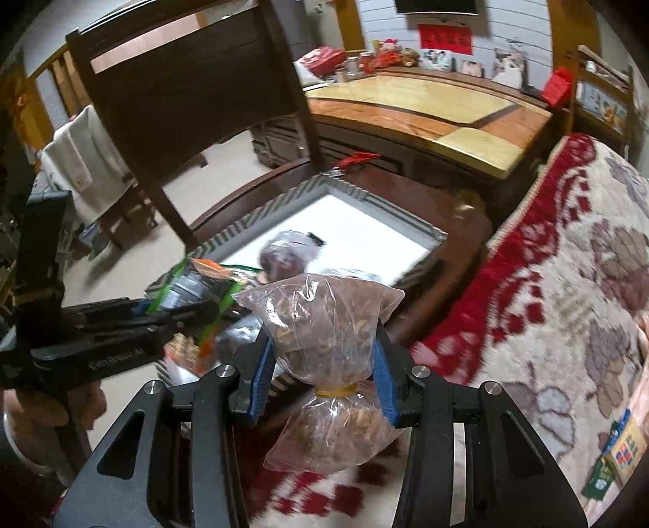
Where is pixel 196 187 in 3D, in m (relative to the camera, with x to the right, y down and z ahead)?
(-0.882, -0.557, 1.559)

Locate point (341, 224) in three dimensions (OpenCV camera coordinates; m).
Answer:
(0.028, -0.056, 0.335)

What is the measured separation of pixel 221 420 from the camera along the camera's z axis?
0.177 ft

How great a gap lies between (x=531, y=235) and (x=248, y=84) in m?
0.52

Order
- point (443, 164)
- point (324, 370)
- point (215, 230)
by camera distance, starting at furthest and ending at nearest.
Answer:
point (443, 164)
point (215, 230)
point (324, 370)

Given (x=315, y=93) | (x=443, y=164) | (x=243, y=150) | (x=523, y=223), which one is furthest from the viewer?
(x=243, y=150)

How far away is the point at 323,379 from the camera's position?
0.333ft

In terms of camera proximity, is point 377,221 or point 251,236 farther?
point 251,236

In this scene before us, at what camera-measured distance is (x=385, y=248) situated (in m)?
0.29

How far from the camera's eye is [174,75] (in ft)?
0.86

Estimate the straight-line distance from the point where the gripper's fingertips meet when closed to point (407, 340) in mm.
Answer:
129

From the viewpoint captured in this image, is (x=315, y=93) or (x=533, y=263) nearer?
(x=533, y=263)

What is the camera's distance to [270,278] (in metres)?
0.25

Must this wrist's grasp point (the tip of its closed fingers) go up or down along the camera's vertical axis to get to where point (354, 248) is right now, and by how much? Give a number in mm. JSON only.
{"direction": "up", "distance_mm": 57}

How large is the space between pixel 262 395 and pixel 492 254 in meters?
0.33

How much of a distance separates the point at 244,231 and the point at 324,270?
0.456 feet

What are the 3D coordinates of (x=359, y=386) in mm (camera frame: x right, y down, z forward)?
(18, 57, 108)

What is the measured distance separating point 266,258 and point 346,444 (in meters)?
0.19

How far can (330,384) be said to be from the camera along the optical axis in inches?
4.07

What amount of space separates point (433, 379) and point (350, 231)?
264mm

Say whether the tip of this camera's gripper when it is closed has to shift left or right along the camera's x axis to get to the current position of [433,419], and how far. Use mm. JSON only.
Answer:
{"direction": "right", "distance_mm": 29}

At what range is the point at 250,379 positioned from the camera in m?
0.07

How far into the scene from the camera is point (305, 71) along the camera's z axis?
3.506 feet

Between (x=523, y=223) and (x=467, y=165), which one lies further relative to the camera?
(x=467, y=165)

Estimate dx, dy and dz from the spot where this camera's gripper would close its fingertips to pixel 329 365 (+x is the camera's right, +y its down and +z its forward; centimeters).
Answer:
(0.2, 0.5, -2.9)

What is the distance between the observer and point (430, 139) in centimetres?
43.7

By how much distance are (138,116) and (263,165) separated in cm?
131.3
